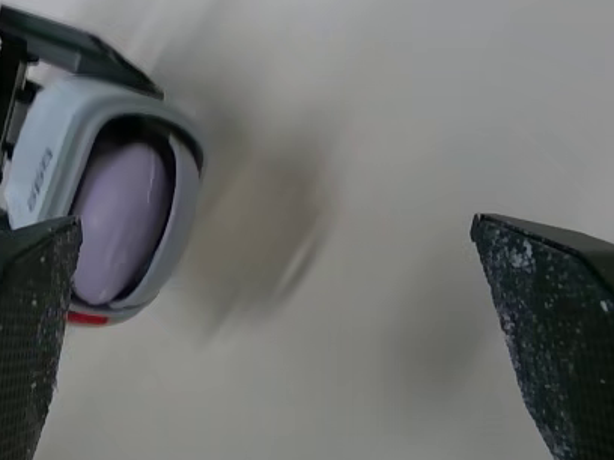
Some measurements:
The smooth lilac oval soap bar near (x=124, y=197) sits 0.167 m from the camera.
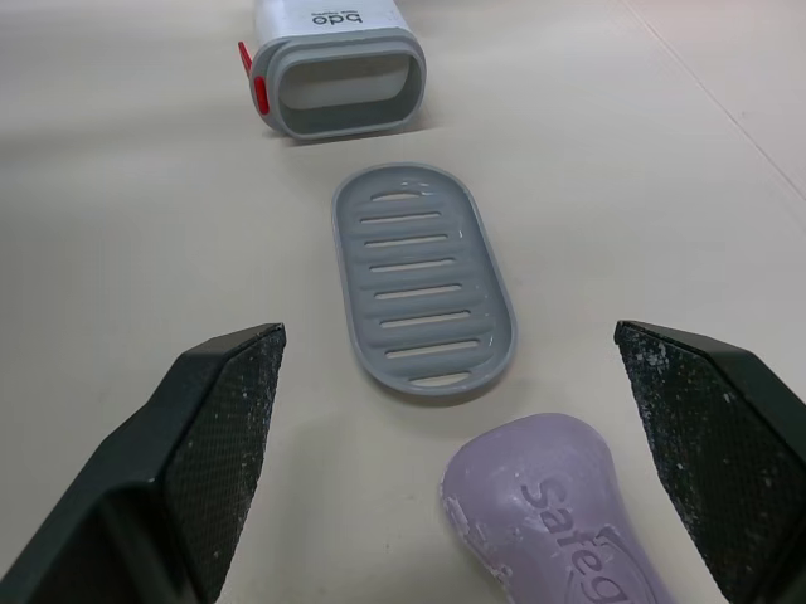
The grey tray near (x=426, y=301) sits 0.156 m from the camera.
